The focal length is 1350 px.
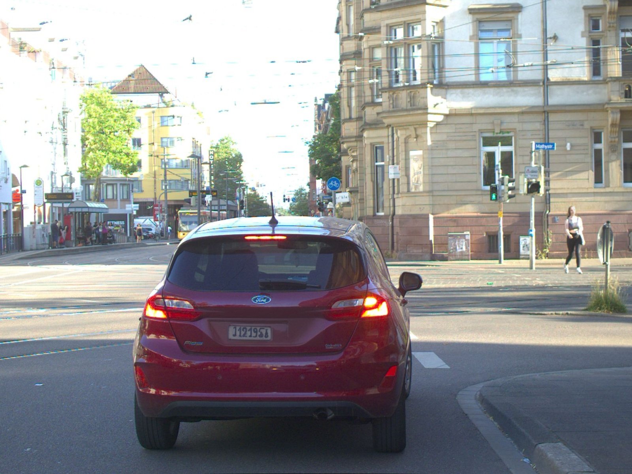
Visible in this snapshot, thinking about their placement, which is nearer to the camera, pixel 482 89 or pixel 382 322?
pixel 382 322

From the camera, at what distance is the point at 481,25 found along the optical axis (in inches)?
1940

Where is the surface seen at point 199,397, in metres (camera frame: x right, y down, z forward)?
(-0.66, 0.90, 7.66)

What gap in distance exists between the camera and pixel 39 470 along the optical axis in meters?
8.10

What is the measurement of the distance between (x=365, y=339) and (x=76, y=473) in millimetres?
1894

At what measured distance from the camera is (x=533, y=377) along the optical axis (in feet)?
41.6

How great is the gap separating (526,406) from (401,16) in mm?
40940

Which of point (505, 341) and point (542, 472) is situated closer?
point (542, 472)

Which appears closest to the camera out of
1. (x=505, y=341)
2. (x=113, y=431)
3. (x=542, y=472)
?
(x=542, y=472)

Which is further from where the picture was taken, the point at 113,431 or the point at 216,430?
the point at 113,431

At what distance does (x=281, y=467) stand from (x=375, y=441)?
1.10 meters

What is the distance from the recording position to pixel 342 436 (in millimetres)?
9152

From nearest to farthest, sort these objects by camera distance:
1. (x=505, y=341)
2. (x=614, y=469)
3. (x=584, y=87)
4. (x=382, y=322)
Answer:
(x=614, y=469)
(x=382, y=322)
(x=505, y=341)
(x=584, y=87)

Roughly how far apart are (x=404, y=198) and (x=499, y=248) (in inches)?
277

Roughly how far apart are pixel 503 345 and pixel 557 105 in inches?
1339

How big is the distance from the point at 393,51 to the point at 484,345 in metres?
35.4

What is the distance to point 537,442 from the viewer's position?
850 cm

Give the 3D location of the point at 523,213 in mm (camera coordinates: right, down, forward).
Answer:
(7517, -833, 49186)

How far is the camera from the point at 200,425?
25.8ft

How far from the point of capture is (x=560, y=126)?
48883 mm

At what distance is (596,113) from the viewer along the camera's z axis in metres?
48.7

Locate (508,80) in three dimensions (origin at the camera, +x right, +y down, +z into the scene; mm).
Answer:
(6983, -5634, 49167)

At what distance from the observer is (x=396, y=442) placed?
7.94 m
